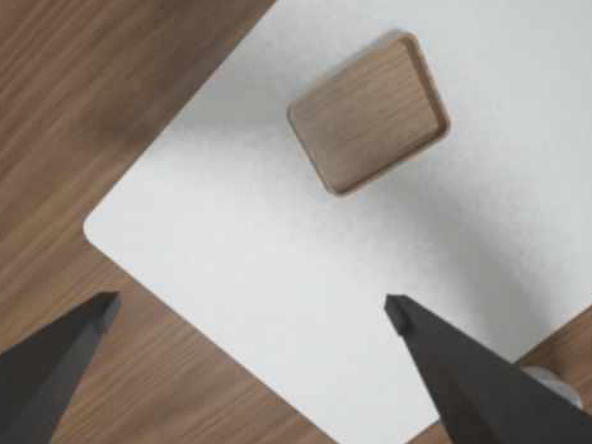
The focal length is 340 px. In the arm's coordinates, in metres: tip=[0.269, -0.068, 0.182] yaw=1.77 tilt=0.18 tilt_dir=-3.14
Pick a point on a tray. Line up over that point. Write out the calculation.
Tray: pixel (370, 116)
Going straight down, the gripper lands at: (247, 219)
Gap right in the picture ≈ 0.087 m
Gap up in the picture ≈ 0.075 m
Picture right, in the arm's axes = (cos(yaw), sin(yaw)) = (cos(1.77), sin(1.77)) = (-0.198, 0.980)
Picture up, in the arm's axes = (-sin(yaw), cos(yaw)) = (-0.980, -0.198)
Move = gap right × picture right + gap up × picture up = 0.087 × (-0.198, 0.980) + 0.075 × (-0.980, -0.198) = (-0.091, 0.070) m
Goal = tip + move = (0.269, -0.068) + (-0.091, 0.070) = (0.178, 0.002) m
Distance to move = √((-0.091)² + 0.070²) = 0.115 m
Lined up before the move (within 0.02 m)? 0.115 ≥ 0.02, so no
